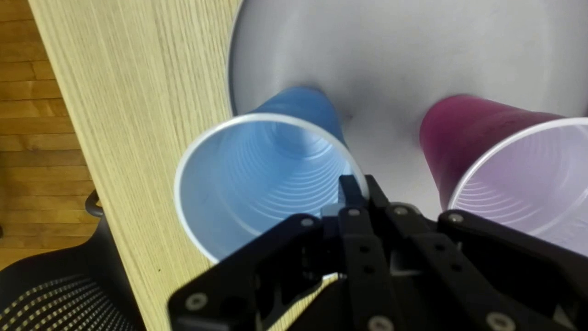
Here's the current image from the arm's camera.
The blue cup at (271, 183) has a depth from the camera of 22.6cm.
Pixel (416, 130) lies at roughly 26.7cm from the camera.
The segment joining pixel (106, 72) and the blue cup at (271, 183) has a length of 17.7cm.
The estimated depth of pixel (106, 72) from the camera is 28.1cm.
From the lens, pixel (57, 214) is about 123.0cm away.
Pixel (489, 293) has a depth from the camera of 7.7cm.
